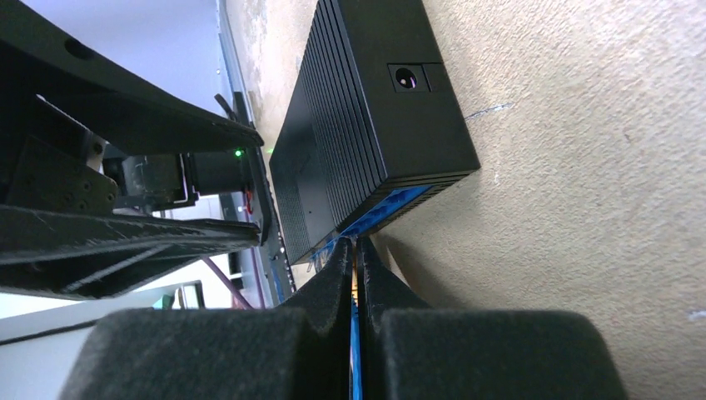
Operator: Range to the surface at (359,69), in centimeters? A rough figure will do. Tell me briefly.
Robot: Seen from the camera, the surface at (359,69) lies at a depth of 9cm.
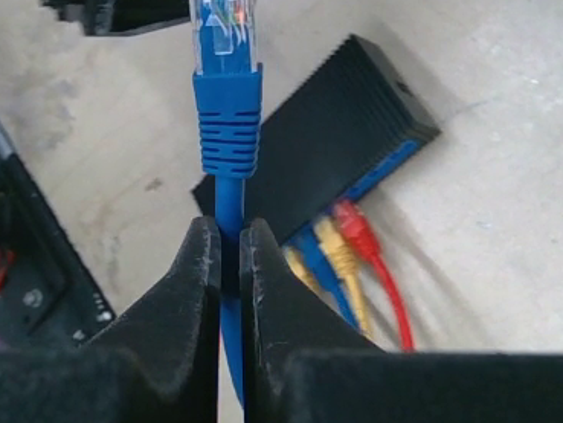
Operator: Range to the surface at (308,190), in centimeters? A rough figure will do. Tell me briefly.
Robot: Seen from the camera, the surface at (308,190) lies at a depth of 36cm.
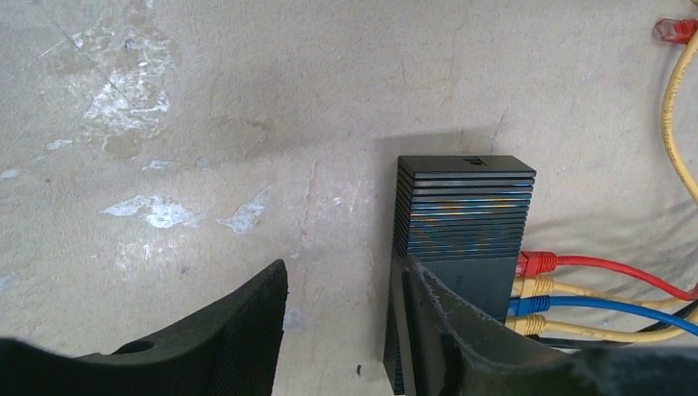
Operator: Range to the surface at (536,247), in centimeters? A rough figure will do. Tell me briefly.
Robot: Seen from the camera, the surface at (536,247) lies at a depth of 27cm.
